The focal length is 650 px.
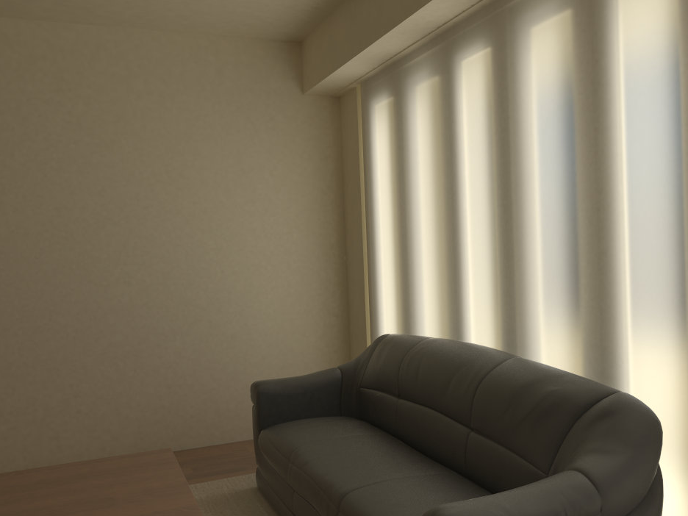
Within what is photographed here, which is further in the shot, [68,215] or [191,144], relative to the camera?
[191,144]

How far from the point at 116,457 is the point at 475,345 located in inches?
69.4

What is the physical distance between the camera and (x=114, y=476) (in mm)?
2768

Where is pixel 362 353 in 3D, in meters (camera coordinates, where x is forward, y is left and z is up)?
(4.02, -0.12, -0.59)

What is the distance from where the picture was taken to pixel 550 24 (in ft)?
9.25

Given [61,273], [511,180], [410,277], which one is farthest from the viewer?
[61,273]

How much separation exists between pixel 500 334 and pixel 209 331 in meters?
2.33

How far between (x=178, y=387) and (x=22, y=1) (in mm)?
2708

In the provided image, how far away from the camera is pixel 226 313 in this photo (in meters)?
4.81

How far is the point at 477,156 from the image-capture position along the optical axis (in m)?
3.38

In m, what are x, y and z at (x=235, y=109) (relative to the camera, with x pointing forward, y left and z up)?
(4.84, 0.80, 1.10)

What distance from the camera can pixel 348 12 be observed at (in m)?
4.14

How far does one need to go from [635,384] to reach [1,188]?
3909 millimetres

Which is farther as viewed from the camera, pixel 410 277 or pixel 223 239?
pixel 223 239

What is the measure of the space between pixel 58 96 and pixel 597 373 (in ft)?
12.3

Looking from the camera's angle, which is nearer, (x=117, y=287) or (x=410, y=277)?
(x=410, y=277)

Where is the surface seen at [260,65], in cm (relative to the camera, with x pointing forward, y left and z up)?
(491, 63, 145)

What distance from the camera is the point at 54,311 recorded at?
14.4ft

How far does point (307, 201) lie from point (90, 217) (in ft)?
5.16

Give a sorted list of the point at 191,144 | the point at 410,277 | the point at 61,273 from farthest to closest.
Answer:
the point at 191,144
the point at 61,273
the point at 410,277

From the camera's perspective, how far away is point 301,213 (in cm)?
503

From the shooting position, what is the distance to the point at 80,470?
2864 mm

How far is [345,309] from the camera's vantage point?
5.17 meters
